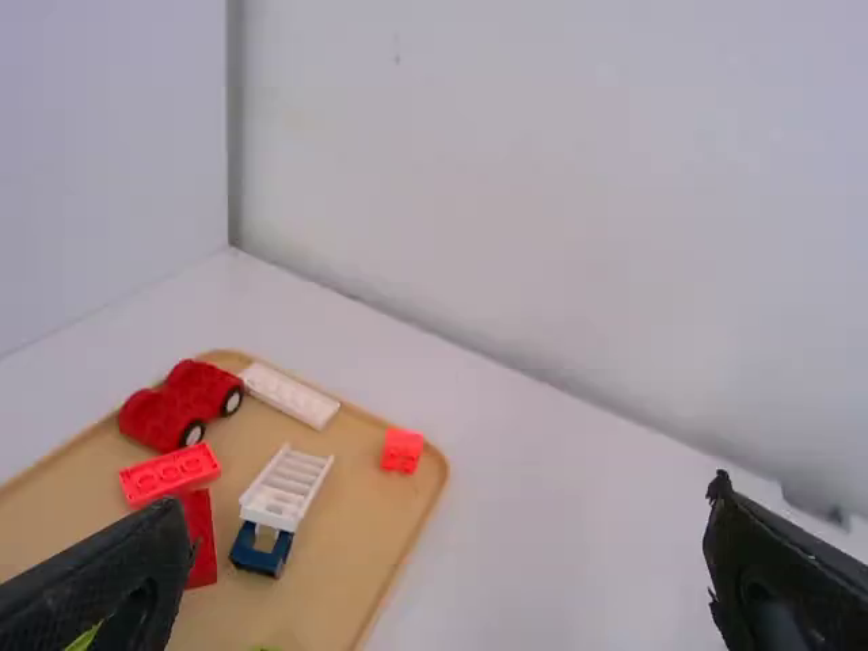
The small red brick lies to the gripper's left.
From the fingertips, the distance to the red car comes to 40 cm.
Depth-wise, along the approach, the white plate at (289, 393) lies in front of the fingers by 34 cm.
Lining my fingers up with the white plate takes a sideways move of 14 cm to the left.
The small red brick lies ahead of the gripper tips, along the gripper axis, by 28 cm.
